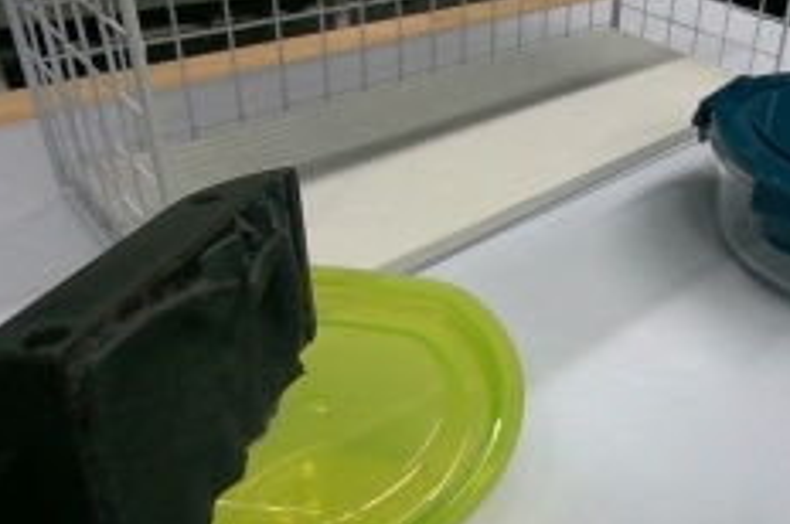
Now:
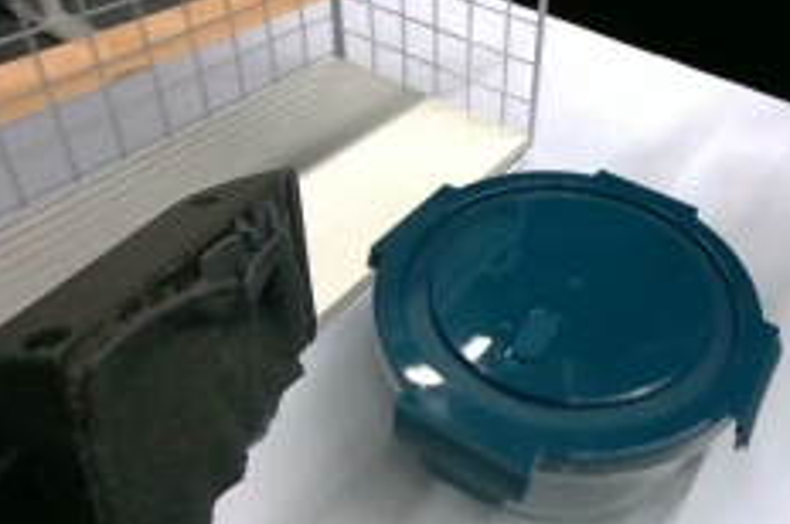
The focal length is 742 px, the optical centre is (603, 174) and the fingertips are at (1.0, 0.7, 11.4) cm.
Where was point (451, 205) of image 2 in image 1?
[752, 81]
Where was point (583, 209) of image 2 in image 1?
out of view
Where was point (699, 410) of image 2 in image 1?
out of view
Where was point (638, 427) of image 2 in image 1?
out of view
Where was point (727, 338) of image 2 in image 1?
out of view
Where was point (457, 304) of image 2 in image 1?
[779, 131]
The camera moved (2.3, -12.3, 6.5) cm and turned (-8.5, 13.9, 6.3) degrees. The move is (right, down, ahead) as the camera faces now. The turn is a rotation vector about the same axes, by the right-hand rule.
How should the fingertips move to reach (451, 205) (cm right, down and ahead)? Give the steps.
Same point in image 1: (752, 81)
Lens distortion: small
Without the rotation = (752, 81) rotated by (8.5, -13.9, -6.3) degrees = (554, -38)
Disparity in y = -38 - 205 = -243 px
Pixels from centre = -38 - 174 = -212 px
Depth = (focal length * move down - pixels from centre * move ahead) / disparity = (742 * (-12.3) - (-212) * 6.5) / (-243) = (-9126.6 - (-1378)) / (-243) = -7748.6 / (-243) = 31.9 cm
Right of the camera = (x - centre x) * depth / focal length = (451 - 603) * 31.9 / 742 = -6.5 cm
Down from the camera = (y - centre y) * depth / focal length = (205 - 174) * 31.9 / 742 = 1.3 cm
From the fingertips = (right, down, depth) - fingertips = (-6.5, 1.3, 31.9) - (1.0, 0.7, 11.4) = (-7.5, 0.6, 20.5) cm
Is that point where the fingertips would close? no
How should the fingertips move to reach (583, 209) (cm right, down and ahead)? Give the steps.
Same point in image 1: out of view, so can't triangulate
Depth ≈ 32.2 cm
Right of the camera = (x - centre x) * depth / focal length = (583 - 603) * 32.2 / 742 = -0.9 cm
Down from the camera = (y - centre y) * depth / focal length = (209 - 174) * 32.2 / 742 = 1.5 cm
From the fingertips = (right, down, depth) - fingertips = (-0.9, 1.5, 32.2) - (1.0, 0.7, 11.4) = (-1.9, 0.8, 20.8) cm
Is that point where the fingertips would close? no
